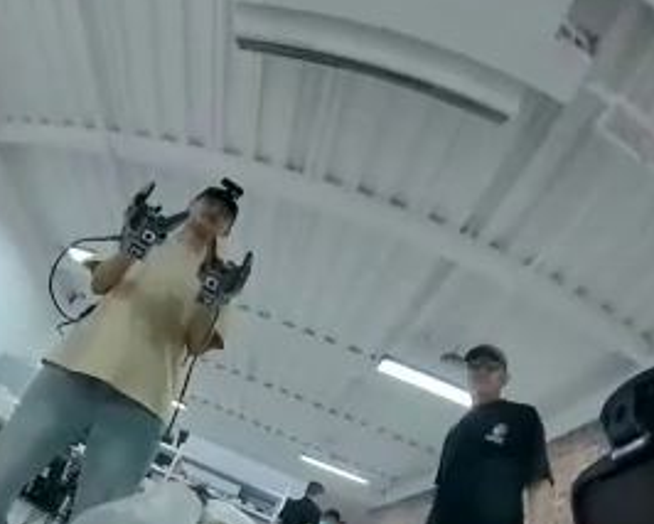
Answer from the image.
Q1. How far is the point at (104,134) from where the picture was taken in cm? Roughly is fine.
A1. 272

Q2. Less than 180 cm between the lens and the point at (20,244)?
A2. no

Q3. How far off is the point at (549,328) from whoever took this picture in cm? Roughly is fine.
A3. 303

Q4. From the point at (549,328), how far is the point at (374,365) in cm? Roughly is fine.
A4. 172

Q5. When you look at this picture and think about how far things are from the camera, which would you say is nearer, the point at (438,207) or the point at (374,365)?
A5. point at (438,207)

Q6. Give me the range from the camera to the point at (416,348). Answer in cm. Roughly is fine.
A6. 361

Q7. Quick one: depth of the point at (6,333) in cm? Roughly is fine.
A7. 318

